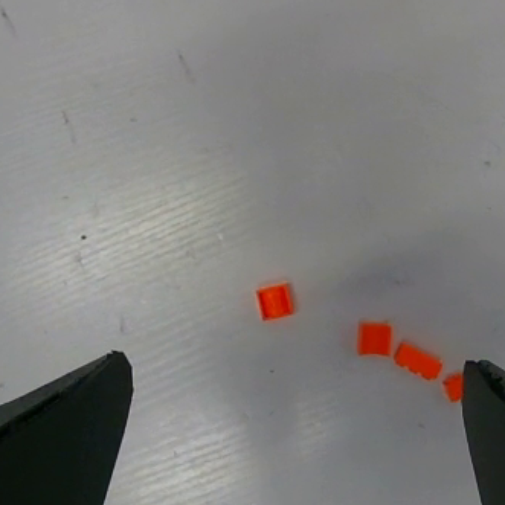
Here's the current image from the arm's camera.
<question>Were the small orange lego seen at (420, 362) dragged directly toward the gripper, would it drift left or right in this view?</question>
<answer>left</answer>
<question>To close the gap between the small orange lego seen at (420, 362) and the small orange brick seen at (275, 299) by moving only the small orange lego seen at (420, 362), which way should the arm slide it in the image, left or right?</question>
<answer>left</answer>
